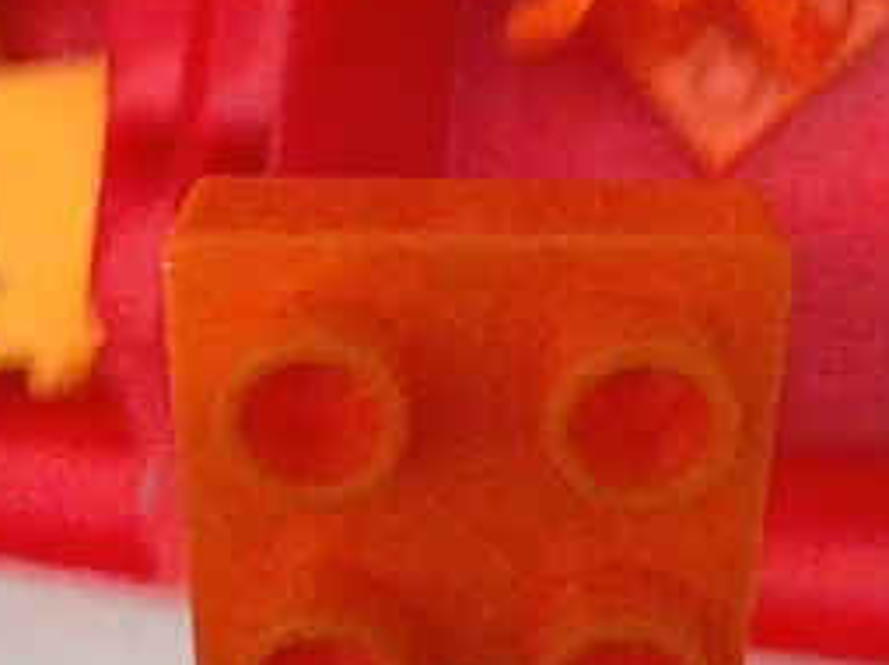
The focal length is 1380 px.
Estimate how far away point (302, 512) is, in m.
0.073
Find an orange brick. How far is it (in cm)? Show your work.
Position in the image: (474, 404)
Edges: (197, 652), (743, 652)
Size in pixels = 743 - 197 = 546 px
Actual size: about 3.0 cm
Depth = focal length * actual size / size in pixels = 1380 * 3.0 / 546 = 7.6 cm
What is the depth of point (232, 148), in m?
0.133
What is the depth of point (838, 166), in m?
0.196
